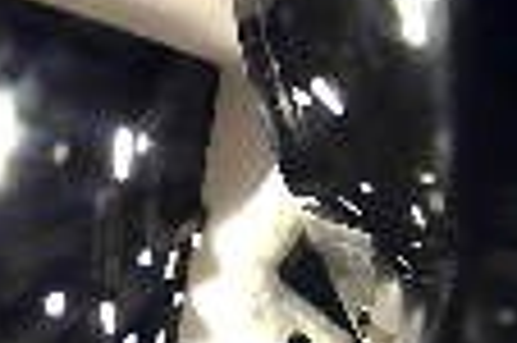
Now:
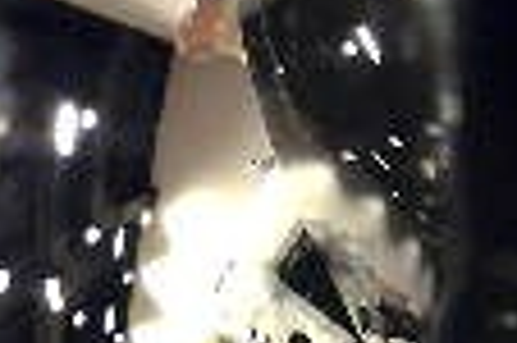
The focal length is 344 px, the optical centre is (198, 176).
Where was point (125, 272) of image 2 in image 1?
[175, 293]
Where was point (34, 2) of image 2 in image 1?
[81, 25]
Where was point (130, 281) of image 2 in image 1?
[180, 302]
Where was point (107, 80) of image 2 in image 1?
[159, 103]
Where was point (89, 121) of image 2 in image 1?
[143, 145]
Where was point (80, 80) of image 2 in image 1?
[131, 103]
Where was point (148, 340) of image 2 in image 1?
out of view
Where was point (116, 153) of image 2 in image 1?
[169, 176]
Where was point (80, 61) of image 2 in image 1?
[130, 84]
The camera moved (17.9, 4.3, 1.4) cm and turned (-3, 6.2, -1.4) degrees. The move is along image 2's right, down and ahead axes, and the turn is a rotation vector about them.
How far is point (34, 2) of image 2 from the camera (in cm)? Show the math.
In image 1: (81, 25)
Lens distortion: too large to triangulate
Estimated depth ≈ 321.7 cm
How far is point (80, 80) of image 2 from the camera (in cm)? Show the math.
In image 1: (131, 103)
Lens distortion: too large to triangulate
Estimated depth ≈ 411.4 cm
